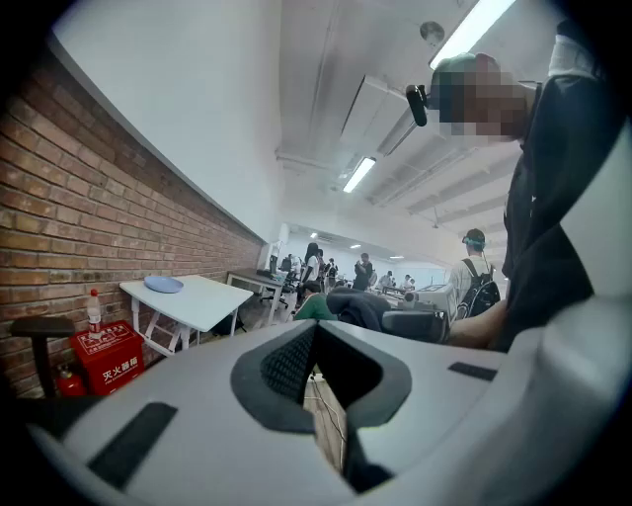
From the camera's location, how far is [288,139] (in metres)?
2.27

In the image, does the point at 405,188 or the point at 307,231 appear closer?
the point at 405,188

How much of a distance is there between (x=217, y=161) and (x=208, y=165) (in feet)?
0.37

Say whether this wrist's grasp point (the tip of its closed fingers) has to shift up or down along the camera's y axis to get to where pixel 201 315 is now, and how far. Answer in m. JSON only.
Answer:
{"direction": "down", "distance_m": 0.258}

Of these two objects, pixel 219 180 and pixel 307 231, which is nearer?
pixel 219 180

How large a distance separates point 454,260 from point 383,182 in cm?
387.6

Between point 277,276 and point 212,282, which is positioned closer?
point 212,282

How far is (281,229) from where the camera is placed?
4.27 meters

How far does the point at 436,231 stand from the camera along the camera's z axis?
4.15m

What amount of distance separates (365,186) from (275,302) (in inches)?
134.04

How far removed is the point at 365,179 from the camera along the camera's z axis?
3246 millimetres

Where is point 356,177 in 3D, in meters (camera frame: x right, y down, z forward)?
(0.756, -1.347, 2.509)

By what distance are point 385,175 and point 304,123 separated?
204.3 cm

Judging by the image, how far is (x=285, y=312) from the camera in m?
3.06

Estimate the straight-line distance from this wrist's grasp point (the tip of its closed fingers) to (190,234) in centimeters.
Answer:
139.4

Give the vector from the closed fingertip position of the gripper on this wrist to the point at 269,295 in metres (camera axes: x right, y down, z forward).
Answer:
(-1.219, 1.095, 3.591)

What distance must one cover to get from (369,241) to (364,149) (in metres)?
2.81

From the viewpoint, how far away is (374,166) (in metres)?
2.74

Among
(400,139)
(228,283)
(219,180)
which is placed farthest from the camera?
(228,283)

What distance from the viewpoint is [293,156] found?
2.28 meters

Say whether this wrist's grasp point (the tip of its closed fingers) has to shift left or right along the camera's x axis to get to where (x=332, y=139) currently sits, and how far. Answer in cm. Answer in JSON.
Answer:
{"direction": "right", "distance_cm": 27.8}

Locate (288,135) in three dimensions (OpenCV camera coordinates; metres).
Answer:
(-0.462, -1.992, 2.179)

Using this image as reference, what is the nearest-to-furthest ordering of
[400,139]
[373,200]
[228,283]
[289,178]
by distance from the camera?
[400,139]
[228,283]
[289,178]
[373,200]

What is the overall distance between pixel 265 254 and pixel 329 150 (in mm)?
2826

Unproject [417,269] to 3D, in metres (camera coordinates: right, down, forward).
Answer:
(3.414, 0.617, 4.425)

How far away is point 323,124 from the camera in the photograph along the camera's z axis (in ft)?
6.20

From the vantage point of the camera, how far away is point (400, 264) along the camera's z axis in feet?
15.11
